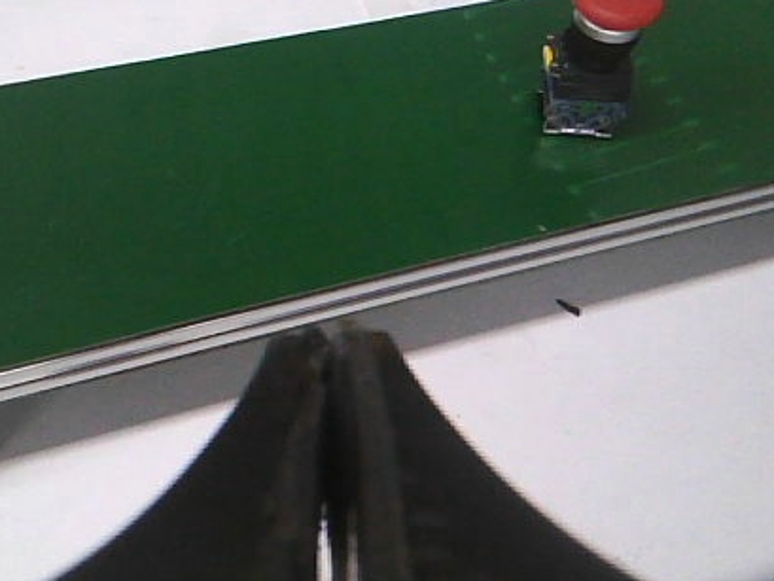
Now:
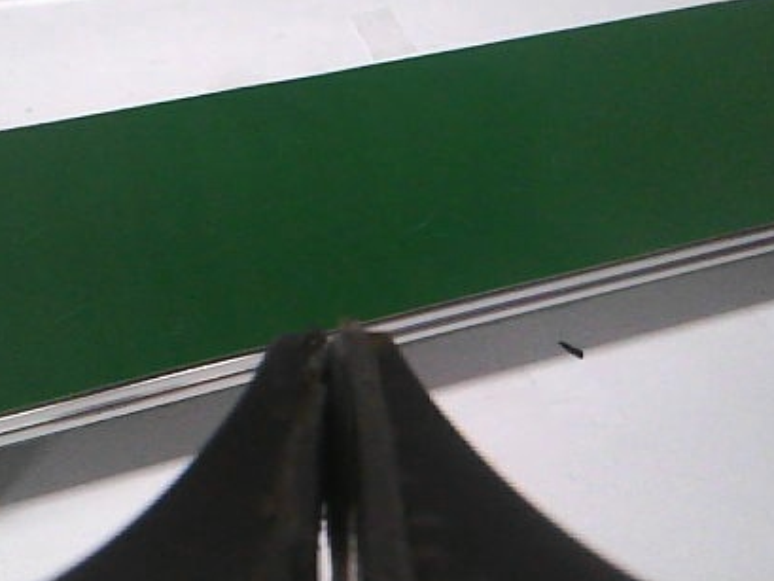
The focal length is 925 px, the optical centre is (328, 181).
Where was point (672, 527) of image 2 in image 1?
[669, 481]
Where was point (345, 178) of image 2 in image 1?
[342, 135]
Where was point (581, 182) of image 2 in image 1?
[581, 139]
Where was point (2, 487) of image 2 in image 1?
[0, 442]
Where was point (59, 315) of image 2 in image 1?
[54, 271]
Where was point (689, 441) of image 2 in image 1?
[686, 397]
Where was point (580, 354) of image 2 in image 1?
[577, 312]
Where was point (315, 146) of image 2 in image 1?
[312, 103]
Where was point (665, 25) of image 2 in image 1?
out of view
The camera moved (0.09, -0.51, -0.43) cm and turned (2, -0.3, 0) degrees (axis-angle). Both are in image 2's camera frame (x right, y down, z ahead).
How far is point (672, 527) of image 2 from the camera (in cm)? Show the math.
Same point in image 1: (669, 481)
Lens distortion: small
With the camera's turn undone = (669, 481) rotated by (-2, 0.3, 0) degrees = (679, 518)
Shift in y = 518 - 527 = -9 px, too small to triangulate
Depth ≈ 39.7 cm
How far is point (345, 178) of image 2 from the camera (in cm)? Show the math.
Same point in image 1: (342, 135)
Lens distortion: small
With the camera's turn undone = (342, 135) rotated by (-2, 0.3, 0) degrees = (347, 167)
Shift in y = 167 - 178 = -11 px
Pixels from centre = 167 - 181 = -14 px
Depth = (focal length * move down - pixels from centre * move ahead) / shift = (925 * (-0.51) - (-14) * (-0.43)) / (-11) = (-471.75 - 6.02) / (-11) = -477.77 / (-11) = 43.4 cm
